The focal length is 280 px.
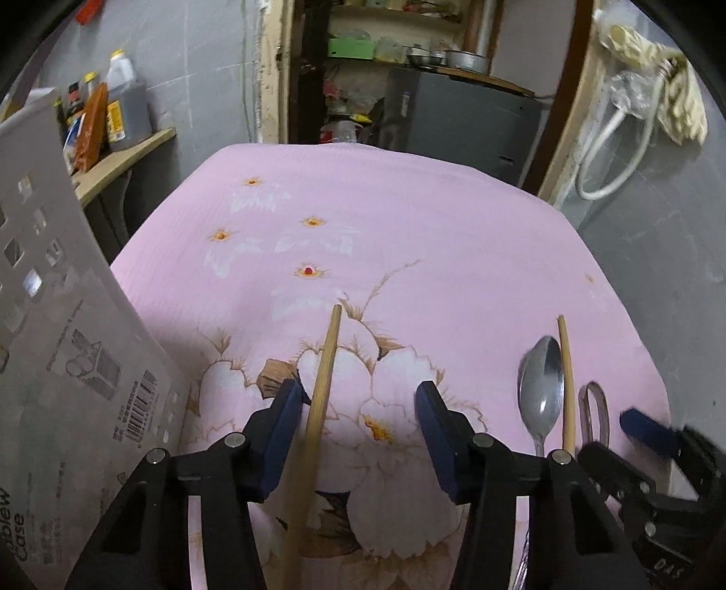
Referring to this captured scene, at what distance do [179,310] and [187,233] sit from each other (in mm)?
69

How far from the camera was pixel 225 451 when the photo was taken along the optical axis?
0.069m

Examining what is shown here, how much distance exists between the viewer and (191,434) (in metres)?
0.103

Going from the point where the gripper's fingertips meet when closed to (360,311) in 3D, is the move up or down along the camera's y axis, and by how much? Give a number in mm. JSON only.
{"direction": "up", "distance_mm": 37}

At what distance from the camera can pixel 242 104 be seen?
413 millimetres

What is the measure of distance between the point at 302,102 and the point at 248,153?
1118 millimetres

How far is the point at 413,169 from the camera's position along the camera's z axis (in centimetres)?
25.2

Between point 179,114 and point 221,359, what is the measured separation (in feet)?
2.059

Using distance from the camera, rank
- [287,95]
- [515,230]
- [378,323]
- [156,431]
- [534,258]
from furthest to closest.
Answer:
[287,95] → [515,230] → [534,258] → [378,323] → [156,431]

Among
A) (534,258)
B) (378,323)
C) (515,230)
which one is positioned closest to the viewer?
(378,323)

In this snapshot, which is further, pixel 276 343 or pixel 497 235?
pixel 497 235

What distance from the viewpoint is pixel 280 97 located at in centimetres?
42.9

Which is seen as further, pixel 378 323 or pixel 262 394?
pixel 378 323

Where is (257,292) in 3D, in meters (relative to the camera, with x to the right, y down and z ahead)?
(-0.057, -0.014, 0.151)

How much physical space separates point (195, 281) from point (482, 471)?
0.173 m

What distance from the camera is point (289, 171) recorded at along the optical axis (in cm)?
22.2

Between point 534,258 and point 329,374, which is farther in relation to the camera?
point 534,258

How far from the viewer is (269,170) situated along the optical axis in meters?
0.220

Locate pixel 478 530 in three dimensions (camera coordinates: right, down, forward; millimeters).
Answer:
(26, 47, 43)

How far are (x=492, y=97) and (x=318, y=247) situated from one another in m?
0.952

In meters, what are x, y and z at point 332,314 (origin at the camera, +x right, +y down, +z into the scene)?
(-0.014, -0.001, 0.149)

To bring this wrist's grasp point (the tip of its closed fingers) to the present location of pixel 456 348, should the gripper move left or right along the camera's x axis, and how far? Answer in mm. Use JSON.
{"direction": "right", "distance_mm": 53}

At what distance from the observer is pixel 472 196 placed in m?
0.244

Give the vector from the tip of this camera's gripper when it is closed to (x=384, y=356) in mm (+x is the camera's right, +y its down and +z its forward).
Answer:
(13, -15, 8)

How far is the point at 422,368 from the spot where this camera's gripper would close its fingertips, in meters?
0.034

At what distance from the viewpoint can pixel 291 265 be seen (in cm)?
16.5

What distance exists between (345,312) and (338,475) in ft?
0.274
